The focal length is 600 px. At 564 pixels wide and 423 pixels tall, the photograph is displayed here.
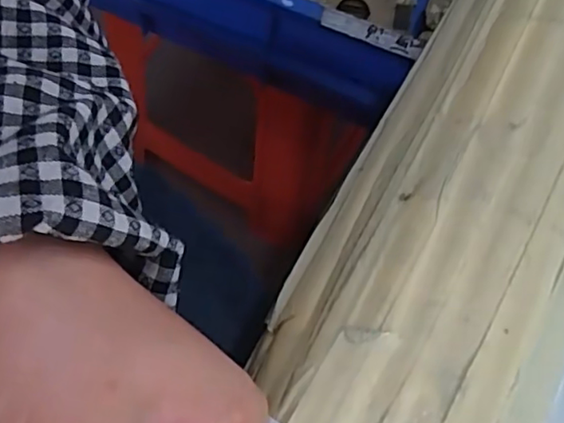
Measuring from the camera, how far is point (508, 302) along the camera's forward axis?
18.4 centimetres

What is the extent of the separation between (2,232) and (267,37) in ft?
1.183

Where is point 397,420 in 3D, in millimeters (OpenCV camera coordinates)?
(31, 56, 173)

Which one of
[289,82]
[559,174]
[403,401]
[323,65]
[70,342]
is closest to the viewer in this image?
[70,342]

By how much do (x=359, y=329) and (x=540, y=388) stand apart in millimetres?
53

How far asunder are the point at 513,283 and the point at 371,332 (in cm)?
4.4

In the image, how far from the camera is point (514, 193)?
0.638 feet

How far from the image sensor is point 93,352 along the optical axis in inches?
5.13

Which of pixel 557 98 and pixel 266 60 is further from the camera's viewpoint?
pixel 266 60

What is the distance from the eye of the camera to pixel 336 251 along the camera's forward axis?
19.7cm

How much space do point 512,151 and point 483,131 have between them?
11mm

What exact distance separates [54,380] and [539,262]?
0.462ft

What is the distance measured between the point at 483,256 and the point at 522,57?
7.4 cm

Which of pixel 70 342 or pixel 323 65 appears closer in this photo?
pixel 70 342

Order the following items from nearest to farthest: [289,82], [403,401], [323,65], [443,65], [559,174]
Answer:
[403,401] < [559,174] < [443,65] < [323,65] < [289,82]

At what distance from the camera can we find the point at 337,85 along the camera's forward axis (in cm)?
48.7

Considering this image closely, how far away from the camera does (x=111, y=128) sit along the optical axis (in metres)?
0.182

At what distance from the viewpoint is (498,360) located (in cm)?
17.9

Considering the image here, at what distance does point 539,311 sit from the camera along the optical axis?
187mm

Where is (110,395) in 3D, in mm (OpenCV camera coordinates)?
(-37, 39, 129)

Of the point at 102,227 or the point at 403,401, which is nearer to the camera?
the point at 102,227

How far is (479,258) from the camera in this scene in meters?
0.187

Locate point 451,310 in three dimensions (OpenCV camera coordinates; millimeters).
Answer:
(48, 28, 182)
